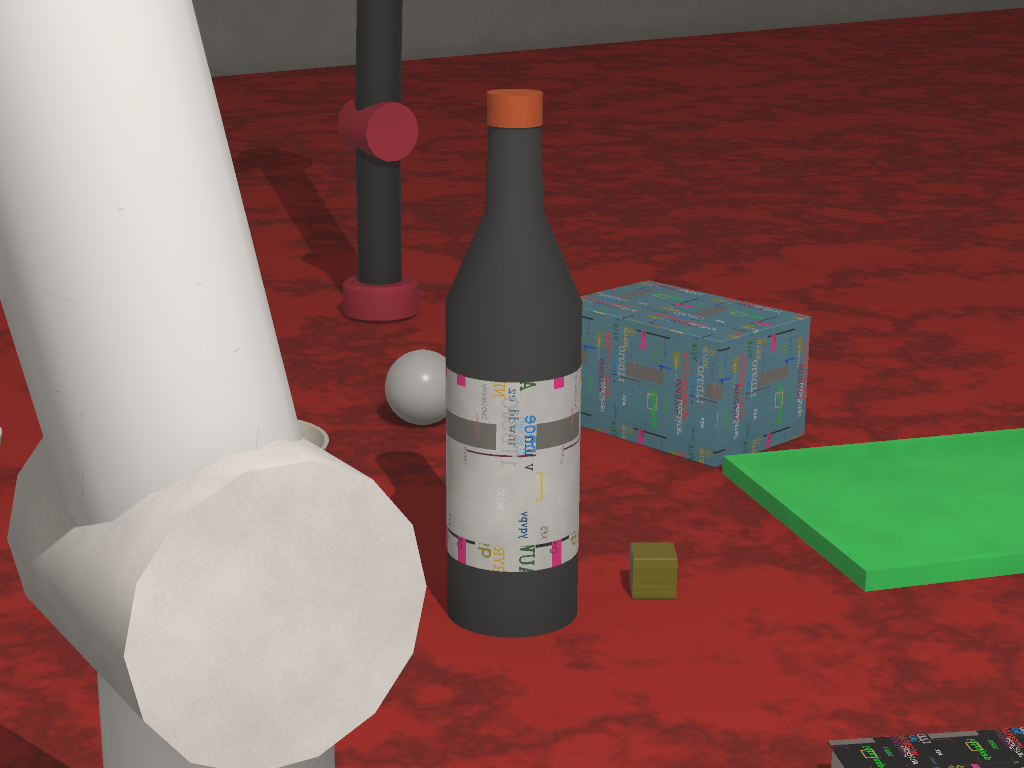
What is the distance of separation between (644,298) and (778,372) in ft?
0.42

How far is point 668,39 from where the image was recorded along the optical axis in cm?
428.6

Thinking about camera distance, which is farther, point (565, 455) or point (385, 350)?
point (385, 350)

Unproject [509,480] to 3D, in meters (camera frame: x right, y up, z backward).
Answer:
(-0.001, -0.053, -0.974)

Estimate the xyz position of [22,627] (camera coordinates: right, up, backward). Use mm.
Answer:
(-279, -139, -1011)

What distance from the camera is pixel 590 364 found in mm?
1351

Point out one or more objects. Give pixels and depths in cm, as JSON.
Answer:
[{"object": "box", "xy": [692, 371], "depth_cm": 127.8}, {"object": "bottle", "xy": [513, 399], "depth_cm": 96.1}]

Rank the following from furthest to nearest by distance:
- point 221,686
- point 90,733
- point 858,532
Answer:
point 858,532, point 90,733, point 221,686

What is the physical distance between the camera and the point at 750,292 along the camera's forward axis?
179.8 centimetres

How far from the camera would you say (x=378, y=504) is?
550 mm

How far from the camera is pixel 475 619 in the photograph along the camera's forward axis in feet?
3.30

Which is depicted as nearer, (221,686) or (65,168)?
(65,168)

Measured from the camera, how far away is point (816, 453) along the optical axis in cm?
127.9

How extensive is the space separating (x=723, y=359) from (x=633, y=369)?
0.276 ft

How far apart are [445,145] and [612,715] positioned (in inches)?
73.79

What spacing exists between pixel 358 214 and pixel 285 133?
1.19 meters

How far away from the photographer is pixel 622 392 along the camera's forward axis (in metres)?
1.33

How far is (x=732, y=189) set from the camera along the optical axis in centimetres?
235.5
